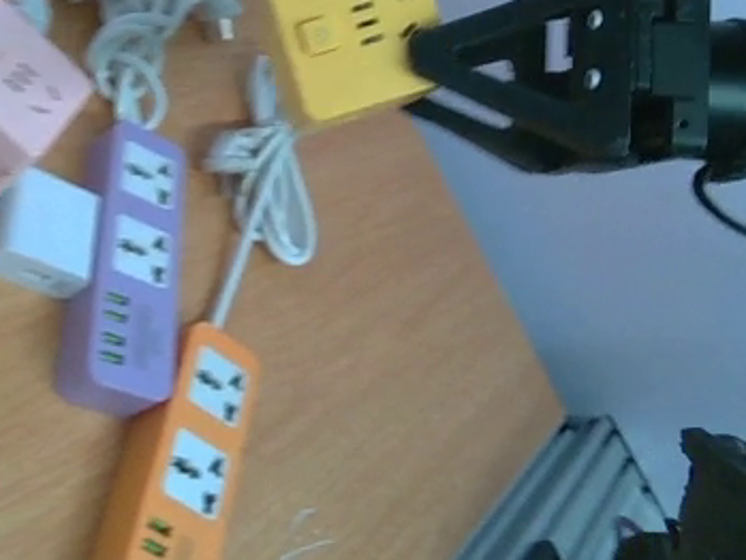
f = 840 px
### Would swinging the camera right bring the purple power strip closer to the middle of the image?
No.

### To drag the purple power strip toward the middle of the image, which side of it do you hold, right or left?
Right.

